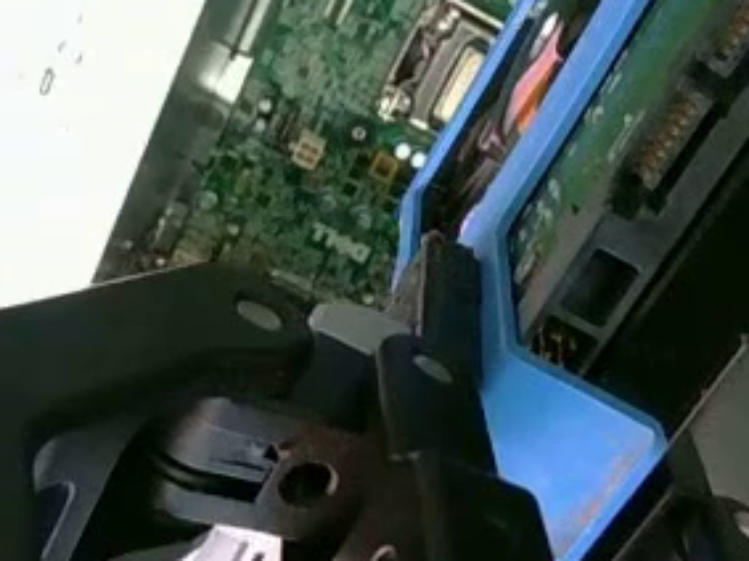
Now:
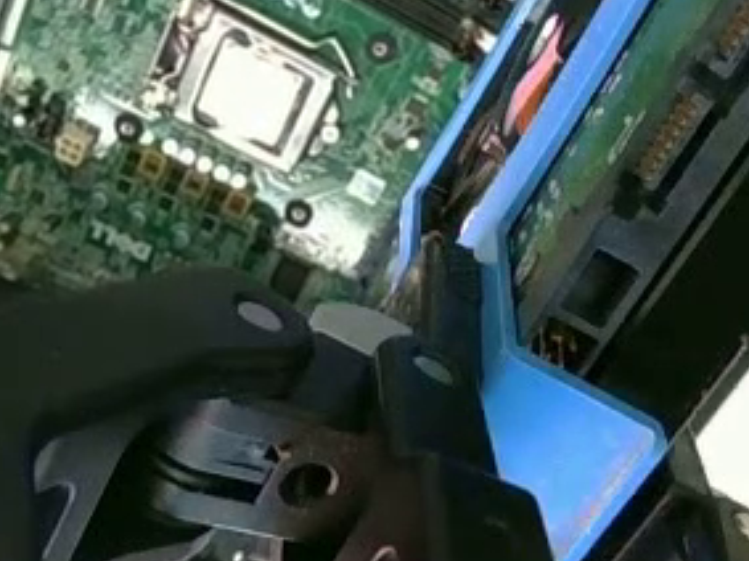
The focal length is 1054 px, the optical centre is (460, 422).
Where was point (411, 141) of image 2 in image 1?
hidden
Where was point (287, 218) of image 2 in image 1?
hidden
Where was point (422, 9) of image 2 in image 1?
hidden
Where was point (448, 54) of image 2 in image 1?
hidden
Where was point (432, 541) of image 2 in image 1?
on the gripper
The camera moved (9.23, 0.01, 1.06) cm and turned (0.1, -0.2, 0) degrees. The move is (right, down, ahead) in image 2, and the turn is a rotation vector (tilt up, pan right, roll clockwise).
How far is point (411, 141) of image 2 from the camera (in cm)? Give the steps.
In image 1: hidden, so can't triangulate
Depth ≈ 40.9 cm
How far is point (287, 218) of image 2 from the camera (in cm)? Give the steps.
In image 1: hidden, so can't triangulate
Depth ≈ 43.3 cm
